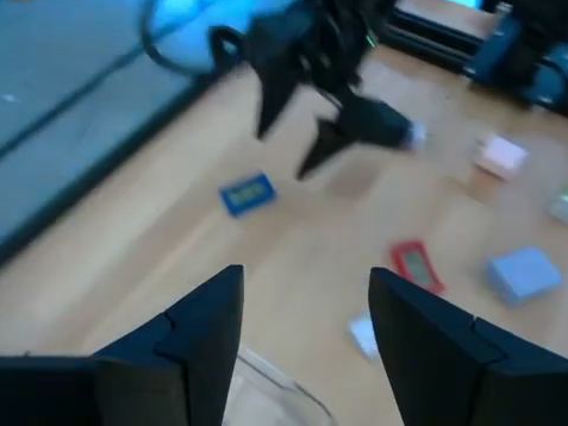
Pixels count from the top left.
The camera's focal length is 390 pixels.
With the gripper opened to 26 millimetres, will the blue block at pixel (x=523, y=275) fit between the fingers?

no

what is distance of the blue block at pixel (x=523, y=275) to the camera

396 millimetres

